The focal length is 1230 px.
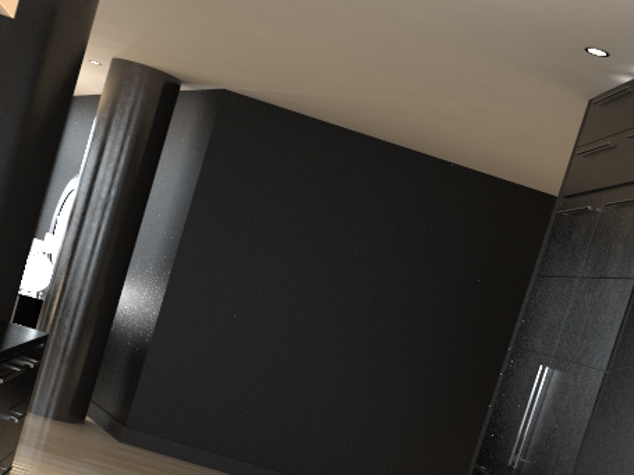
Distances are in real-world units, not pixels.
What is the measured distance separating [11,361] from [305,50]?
3.62 meters

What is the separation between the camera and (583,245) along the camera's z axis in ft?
17.0

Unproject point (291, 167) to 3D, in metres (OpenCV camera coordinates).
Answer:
(-0.19, -0.50, 9.33)

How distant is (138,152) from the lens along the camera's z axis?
30.8ft

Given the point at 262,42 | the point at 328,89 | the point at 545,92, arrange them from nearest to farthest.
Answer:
the point at 545,92, the point at 262,42, the point at 328,89

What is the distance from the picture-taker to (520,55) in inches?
219

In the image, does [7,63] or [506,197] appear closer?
[7,63]

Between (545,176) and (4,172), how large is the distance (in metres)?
4.33

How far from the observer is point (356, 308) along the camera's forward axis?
9332mm

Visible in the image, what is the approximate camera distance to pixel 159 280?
30.8 feet

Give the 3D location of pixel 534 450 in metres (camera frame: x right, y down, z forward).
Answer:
(0.87, 0.85, 4.86)

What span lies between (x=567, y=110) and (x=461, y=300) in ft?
10.6

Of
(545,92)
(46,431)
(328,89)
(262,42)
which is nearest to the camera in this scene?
(545,92)

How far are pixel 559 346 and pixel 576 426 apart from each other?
62 cm

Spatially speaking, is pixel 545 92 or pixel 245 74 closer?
pixel 545 92

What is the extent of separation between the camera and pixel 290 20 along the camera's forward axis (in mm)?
6313

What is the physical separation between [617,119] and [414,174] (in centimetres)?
413

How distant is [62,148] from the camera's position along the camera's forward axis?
13.1m

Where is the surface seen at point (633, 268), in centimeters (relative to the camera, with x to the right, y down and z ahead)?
(113, 11, 444)

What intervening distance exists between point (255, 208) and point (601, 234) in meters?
4.62

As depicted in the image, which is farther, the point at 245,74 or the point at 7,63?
the point at 245,74

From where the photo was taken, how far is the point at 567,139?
7142 millimetres

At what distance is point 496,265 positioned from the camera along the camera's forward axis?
9423 mm
